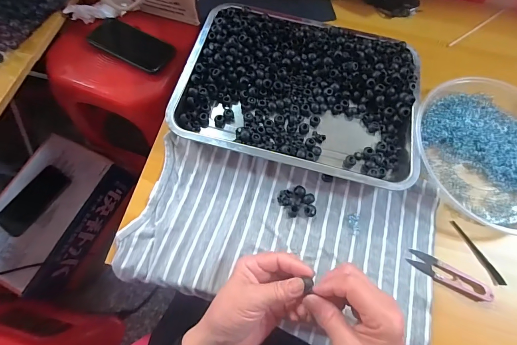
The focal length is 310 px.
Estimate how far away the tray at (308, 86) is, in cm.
45.6
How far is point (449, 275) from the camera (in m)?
0.381
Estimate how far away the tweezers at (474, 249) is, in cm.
40.7
